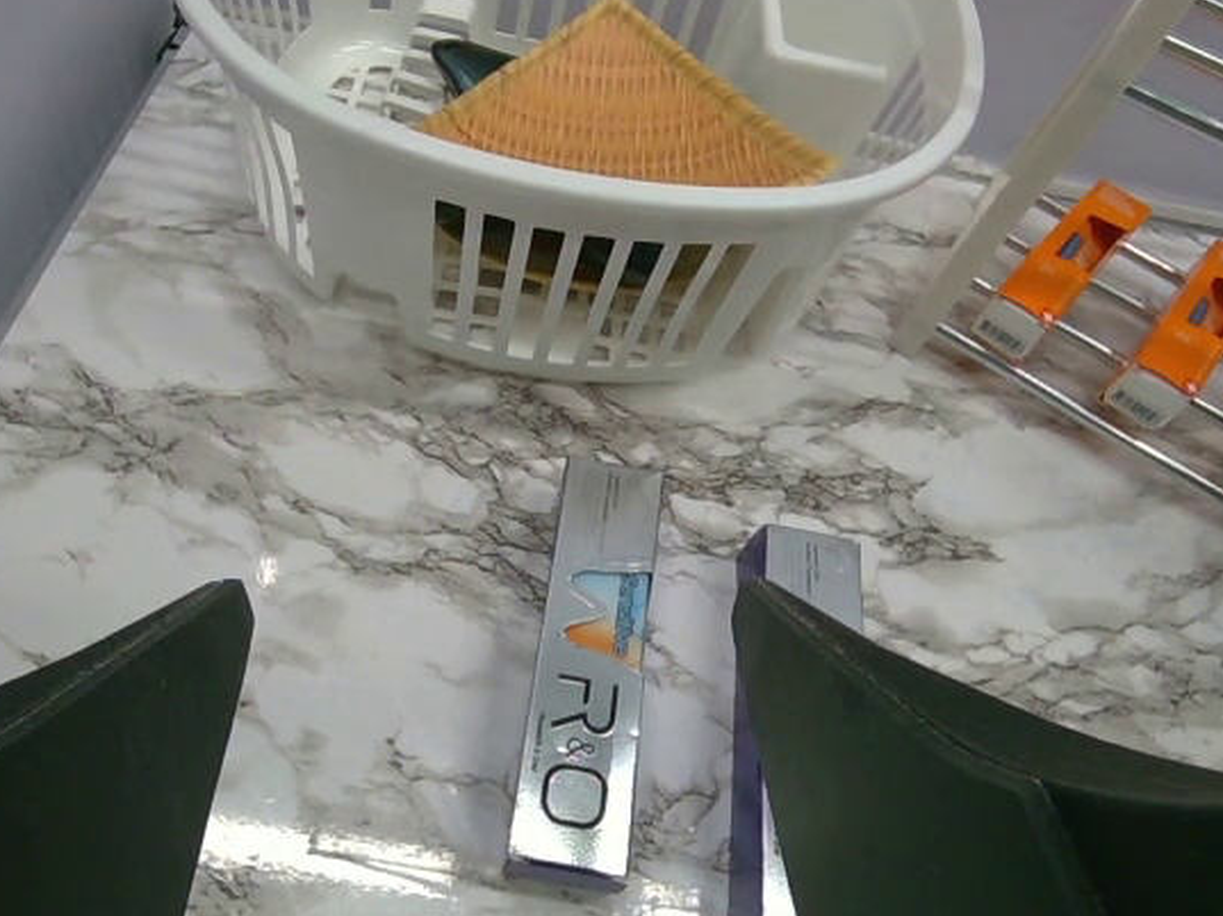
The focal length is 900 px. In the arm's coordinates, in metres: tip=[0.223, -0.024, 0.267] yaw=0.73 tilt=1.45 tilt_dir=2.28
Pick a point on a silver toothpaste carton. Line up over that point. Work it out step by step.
Silver toothpaste carton: pixel (584, 730)
Spot straight below the gripper: (415, 871)
Error right in the image ~ 0.064 m
Error up in the image ~ 0.047 m
Image right, in the arm's axes = (cos(yaw), sin(yaw)) = (cos(0.73), sin(0.73)) = (0.745, 0.667)
Image up, in the arm's axes = (-sin(yaw), cos(yaw)) = (-0.667, 0.745)
Move = error right * image right + error up * image up = 0.064 * (0.745, 0.667) + 0.047 * (-0.667, 0.745) = (0.016, 0.078) m
Target = tip + move = (0.223, -0.024) + (0.016, 0.078) = (0.239, 0.054) m
Length of the move = sqrt(0.016**2 + 0.078**2) = 0.080 m
Lined up before moving (within 0.02 m)? 0.080 >= 0.02, so no
